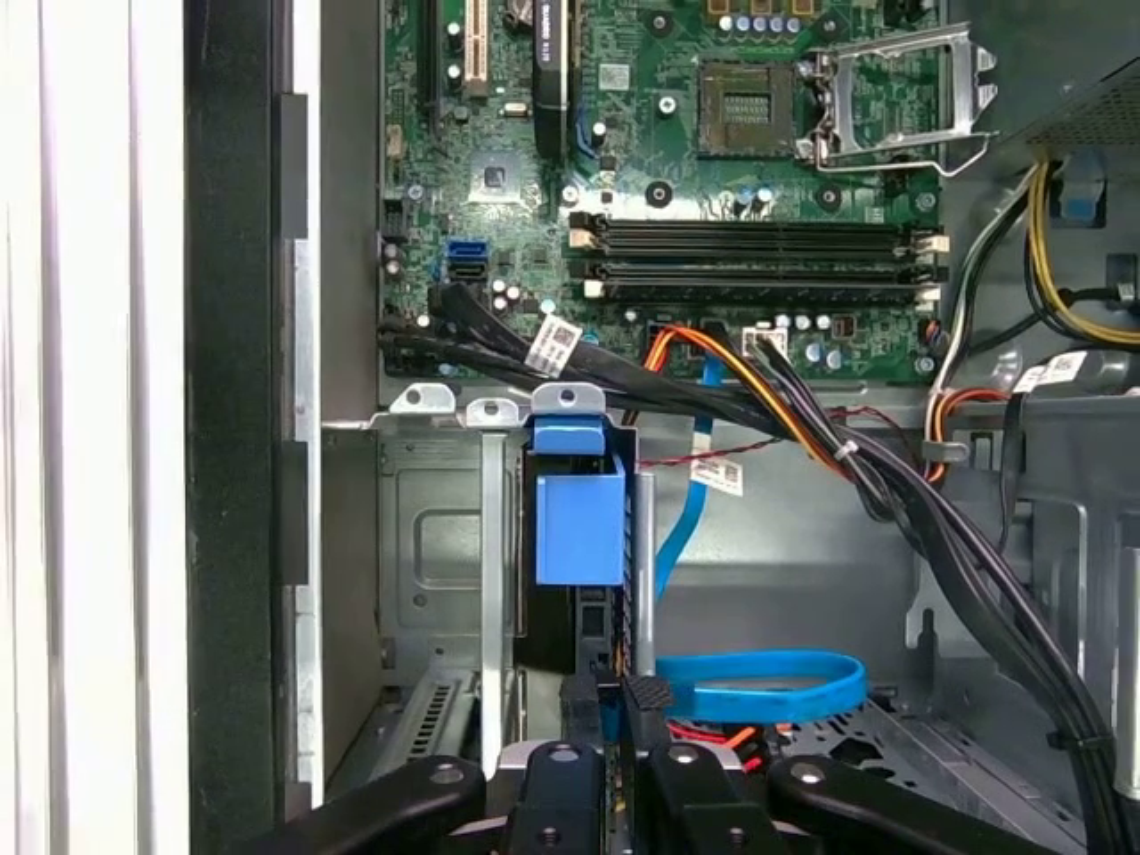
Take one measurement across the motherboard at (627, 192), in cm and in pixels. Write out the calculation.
Real size ≈ 24.4 cm
Opposite edges: (383, 192), (937, 192)
Size in the image = 937 - 383 = 554 px
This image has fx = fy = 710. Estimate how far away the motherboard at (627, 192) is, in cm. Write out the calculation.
Distance = focal length · real size / size in the image = 710 · 24.4 / 554 = 31.3 cm
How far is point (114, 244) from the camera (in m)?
0.32
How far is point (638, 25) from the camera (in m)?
0.31
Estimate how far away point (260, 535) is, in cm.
15.0
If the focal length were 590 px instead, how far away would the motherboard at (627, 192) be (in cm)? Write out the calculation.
Distance = focal length · real size / size in the image = 590 · 24.4 / 554 = 26.0 cm
